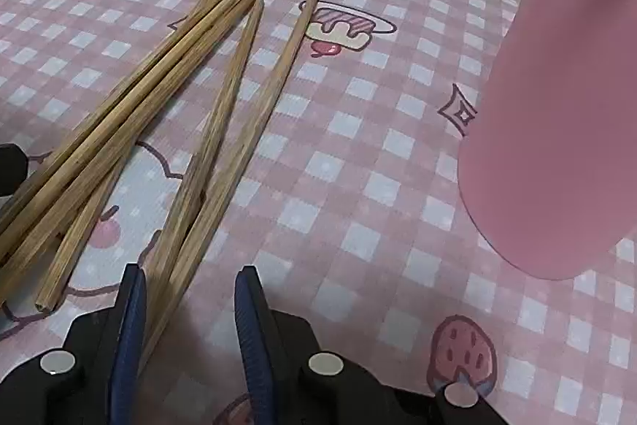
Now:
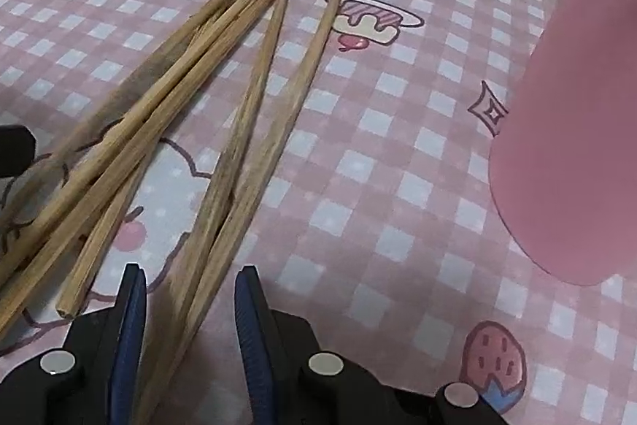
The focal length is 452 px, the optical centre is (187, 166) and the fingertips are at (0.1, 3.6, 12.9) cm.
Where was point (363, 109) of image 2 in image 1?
[333, 113]
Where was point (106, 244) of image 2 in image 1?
[83, 242]
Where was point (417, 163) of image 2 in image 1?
[385, 164]
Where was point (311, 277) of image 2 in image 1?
[279, 273]
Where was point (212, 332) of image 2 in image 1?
[183, 325]
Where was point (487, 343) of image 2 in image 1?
[455, 336]
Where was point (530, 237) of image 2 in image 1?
[500, 234]
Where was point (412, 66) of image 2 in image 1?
[383, 70]
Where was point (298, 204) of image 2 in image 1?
[267, 203]
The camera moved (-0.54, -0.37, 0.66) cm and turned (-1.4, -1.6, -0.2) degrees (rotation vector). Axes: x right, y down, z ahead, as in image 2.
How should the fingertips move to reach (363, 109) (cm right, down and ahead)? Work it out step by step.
Same point in image 1: (333, 113)
Lens distortion: too large to triangulate
Depth by eye ≈ 17.4 cm
Right of the camera ≈ 7.2 cm
Down from the camera ≈ -2.3 cm
Offset = (right, down, depth) - fingertips = (7.2, -2.3, 17.4) - (0.1, 3.6, 12.9) = (7.1, -5.9, 4.5) cm
Would the fingertips close on that exact spot? no
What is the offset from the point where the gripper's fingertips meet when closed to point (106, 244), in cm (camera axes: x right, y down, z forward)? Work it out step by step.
Same point in image 1: (83, 242)
Lens distortion: small
Without the rotation = (83, 242) rotated by (1.4, 1.6, 0.2) degrees = (96, 230)
Shift in y = 230 - 244 = -14 px
Pixels from centre = 230 - 166 = 64 px
Depth = (focal length * move down - pixels from centre * move ahead) / shift = (452 * (-0.37) - 64 * 0.66) / (-14) = (-167.24 - 42.24) / (-14) = -209.48 / (-14) = 15.0 cm
Right of the camera = (x - centre x) * depth / focal length = (106 - 187) * 15.0 / 452 = -2.7 cm
Down from the camera = (y - centre y) * depth / focal length = (244 - 166) * 15.0 / 452 = 2.6 cm
Offset = (right, down, depth) - fingertips = (-2.7, 2.6, 15.0) - (0.1, 3.6, 12.9) = (-2.8, -1.0, 2.1) cm
Would the fingertips close on that exact spot? no
